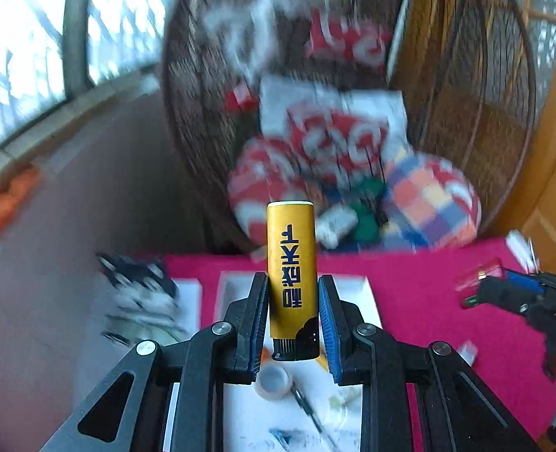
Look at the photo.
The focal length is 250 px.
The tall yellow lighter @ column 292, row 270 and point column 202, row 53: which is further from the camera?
point column 202, row 53
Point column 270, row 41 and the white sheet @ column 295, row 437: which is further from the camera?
point column 270, row 41
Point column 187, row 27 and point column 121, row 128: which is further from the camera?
point column 121, row 128
